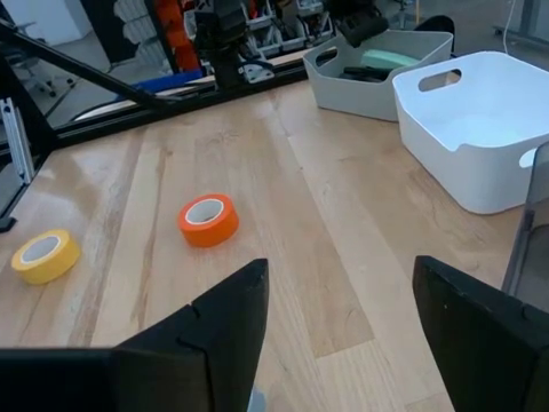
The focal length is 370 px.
Q1. If I tell a helper to swap the orange tape roll at (207, 221) with the yellow roll at (45, 258), in which direction would they carry the yellow roll at (45, 258) across the image, right or left?
A1. Right.

Q2. Which direction, right or left, would you tug the yellow roll at (45, 258) to get it farther from the middle of the image?
A2. Left.

